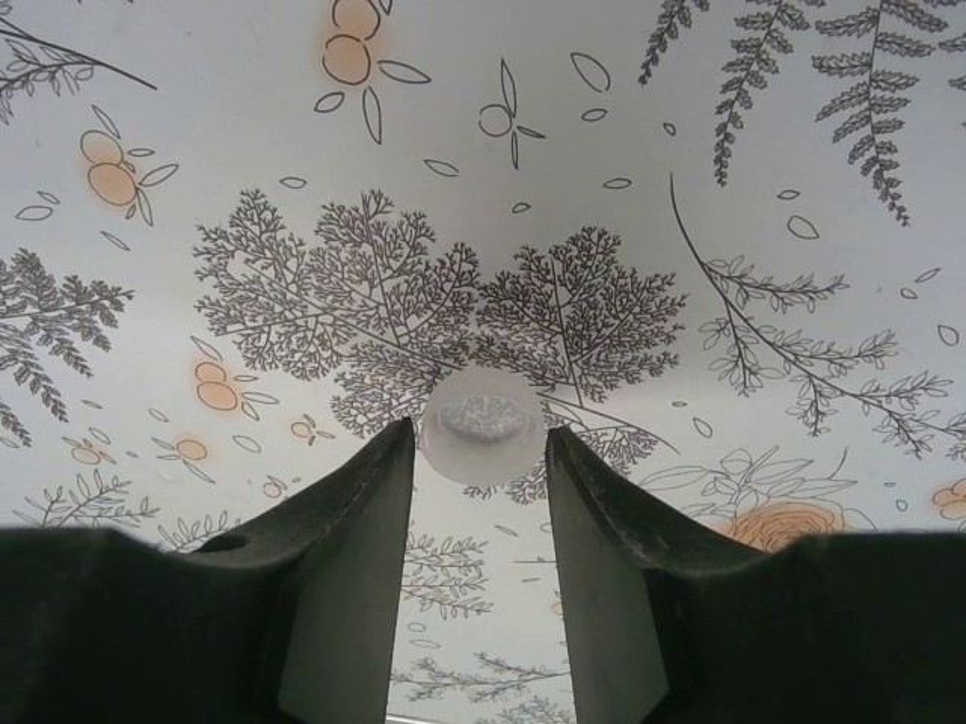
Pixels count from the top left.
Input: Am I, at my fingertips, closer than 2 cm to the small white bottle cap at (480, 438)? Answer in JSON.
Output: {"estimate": true}
